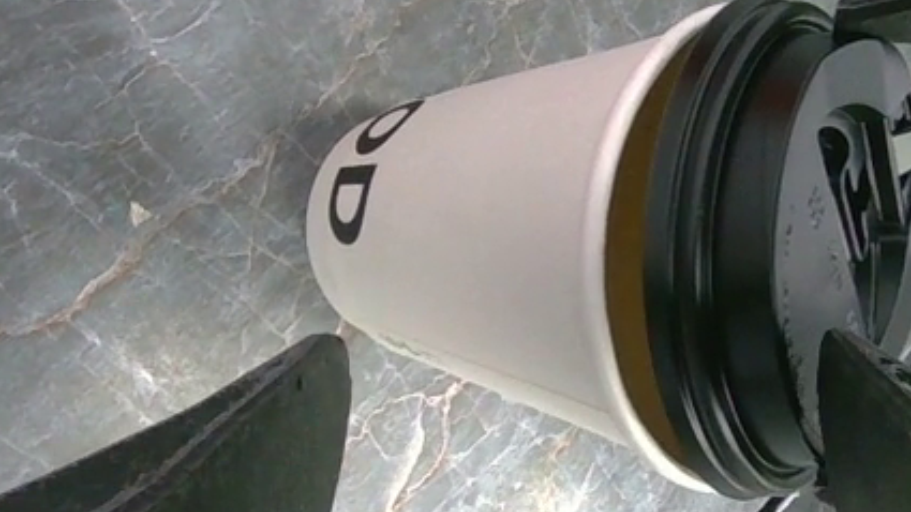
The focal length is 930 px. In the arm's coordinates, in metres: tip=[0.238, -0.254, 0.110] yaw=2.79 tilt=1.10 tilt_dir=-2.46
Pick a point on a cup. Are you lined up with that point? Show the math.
Cup: at (605, 226)
Going straight down, the gripper lands at: (579, 355)
Gap right in the picture ≈ -0.001 m
Gap up in the picture ≈ 0.021 m
Picture right, in the arm's axes = (cos(yaw), sin(yaw)) = (cos(2.79), sin(2.79)) = (-0.939, 0.344)
Picture up, in the arm's axes = (-sin(yaw), cos(yaw)) = (-0.344, -0.939)
Move = gap right * picture right + gap up * picture up = -0.001 * (-0.939, 0.344) + 0.021 * (-0.344, -0.939) = (-0.006, -0.020) m
Target = tip + move = (0.238, -0.254) + (-0.006, -0.020) = (0.232, -0.274) m
Length of the move = sqrt((-0.006)^2 + (-0.020)^2) = 0.021 m
Lined up (within 0.02 m)? 0.021 >= 0.02, so no
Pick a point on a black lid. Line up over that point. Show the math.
Black lid: at (781, 204)
Going straight down, the gripper lands at: (579, 355)
Gap right in the picture ≈ 0.016 m
Gap up in the picture ≈ 0.024 m
Picture right, in the arm's axes = (cos(yaw), sin(yaw)) = (cos(2.79), sin(2.79)) = (-0.939, 0.344)
Picture up, in the arm's axes = (-sin(yaw), cos(yaw)) = (-0.344, -0.939)
Move = gap right * picture right + gap up * picture up = 0.016 * (-0.939, 0.344) + 0.024 * (-0.344, -0.939) = (-0.023, -0.017) m
Target = tip + move = (0.238, -0.254) + (-0.023, -0.017) = (0.215, -0.271) m
Length of the move = sqrt((-0.023)^2 + (-0.017)^2) = 0.029 m
Lined up already (within 0.02 m)? 0.029 >= 0.02, so no
